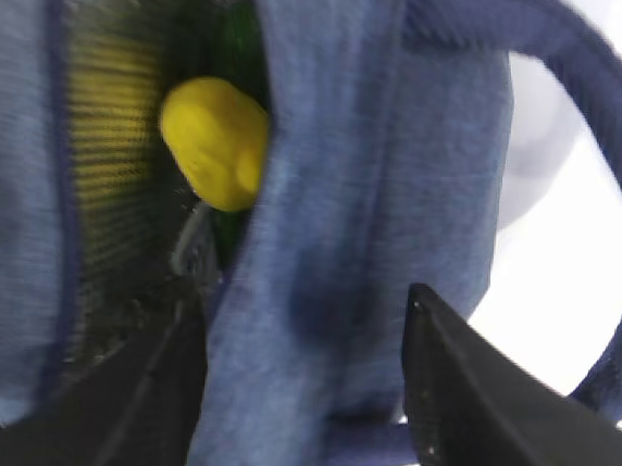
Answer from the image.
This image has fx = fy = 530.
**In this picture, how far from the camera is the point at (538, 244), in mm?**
263 mm

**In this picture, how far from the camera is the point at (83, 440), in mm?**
66 mm

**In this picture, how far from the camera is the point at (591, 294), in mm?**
250 mm

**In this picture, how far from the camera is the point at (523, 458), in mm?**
63 mm

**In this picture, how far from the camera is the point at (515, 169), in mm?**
265 mm

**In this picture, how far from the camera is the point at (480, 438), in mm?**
74 mm

